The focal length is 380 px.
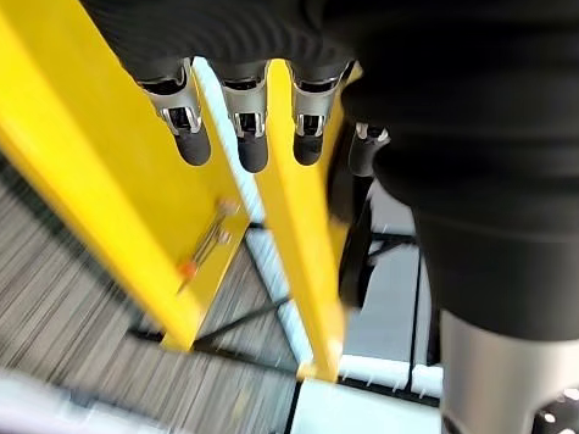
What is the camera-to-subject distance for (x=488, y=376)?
66mm

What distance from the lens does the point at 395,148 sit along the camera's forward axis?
6.5 cm

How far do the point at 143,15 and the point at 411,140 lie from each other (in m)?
0.059

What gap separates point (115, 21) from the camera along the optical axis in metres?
0.083

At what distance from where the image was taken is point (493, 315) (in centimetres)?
6.3

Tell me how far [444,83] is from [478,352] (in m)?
0.045

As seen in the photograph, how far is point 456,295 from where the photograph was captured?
0.066 meters

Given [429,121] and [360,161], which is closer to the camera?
[429,121]

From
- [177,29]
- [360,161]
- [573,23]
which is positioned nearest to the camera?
[573,23]

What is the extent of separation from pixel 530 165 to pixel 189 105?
0.360ft

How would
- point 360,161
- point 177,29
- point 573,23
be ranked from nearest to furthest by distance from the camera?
point 573,23
point 177,29
point 360,161

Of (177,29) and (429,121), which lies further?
(177,29)

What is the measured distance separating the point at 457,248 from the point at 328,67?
66 mm

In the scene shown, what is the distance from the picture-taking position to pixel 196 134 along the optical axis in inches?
6.18

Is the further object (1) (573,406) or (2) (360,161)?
(2) (360,161)

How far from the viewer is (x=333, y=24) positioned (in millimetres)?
63

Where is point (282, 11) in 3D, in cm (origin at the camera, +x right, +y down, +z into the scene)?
(-0.1, -3.5, 6.8)

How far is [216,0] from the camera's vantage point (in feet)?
0.240

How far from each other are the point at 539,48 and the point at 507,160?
0.54 inches

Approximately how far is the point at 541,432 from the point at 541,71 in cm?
5.8

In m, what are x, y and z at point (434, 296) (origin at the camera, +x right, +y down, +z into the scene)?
(0.027, 0.015, 0.071)

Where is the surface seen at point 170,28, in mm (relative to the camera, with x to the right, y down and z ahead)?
(-25, -39, 82)

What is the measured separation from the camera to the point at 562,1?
0.046 meters
